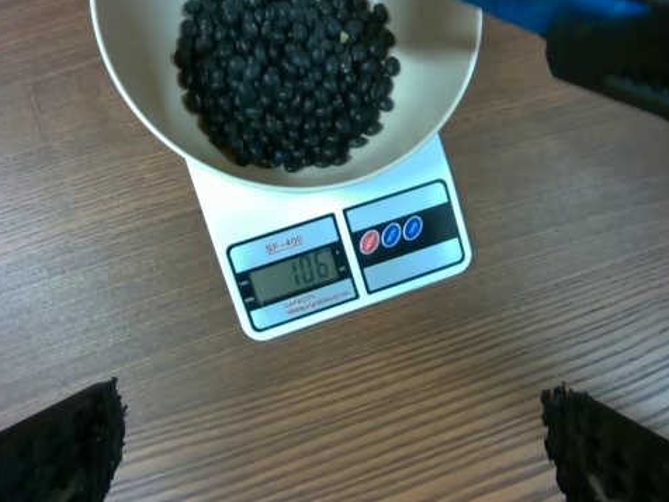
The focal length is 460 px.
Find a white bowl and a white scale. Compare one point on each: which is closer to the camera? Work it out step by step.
White bowl: at (436, 24), depth ≈ 23.5 cm
White scale: at (323, 253), depth ≈ 28.0 cm
Comparison: 23.5 < 28.0
Closer to the camera: white bowl
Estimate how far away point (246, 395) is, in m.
0.29
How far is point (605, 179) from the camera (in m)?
0.33
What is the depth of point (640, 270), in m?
0.33
